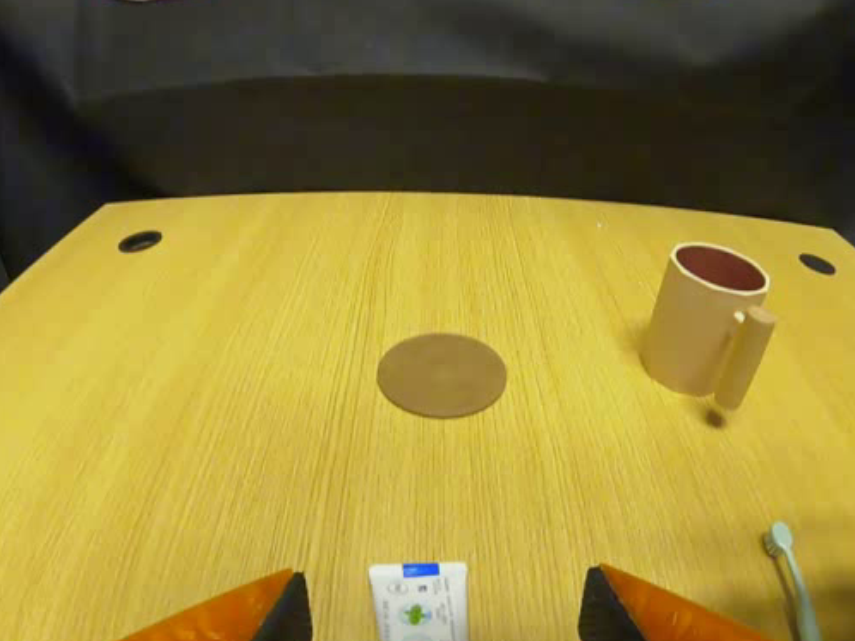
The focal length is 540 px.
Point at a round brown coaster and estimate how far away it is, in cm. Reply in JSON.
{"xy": [438, 373], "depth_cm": 34.0}
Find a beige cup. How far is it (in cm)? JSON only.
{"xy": [706, 339], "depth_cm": 31.4}
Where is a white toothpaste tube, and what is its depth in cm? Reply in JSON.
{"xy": [416, 588], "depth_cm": 21.4}
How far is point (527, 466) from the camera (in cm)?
28.7
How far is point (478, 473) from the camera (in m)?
0.28
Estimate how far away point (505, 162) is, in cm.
59.8
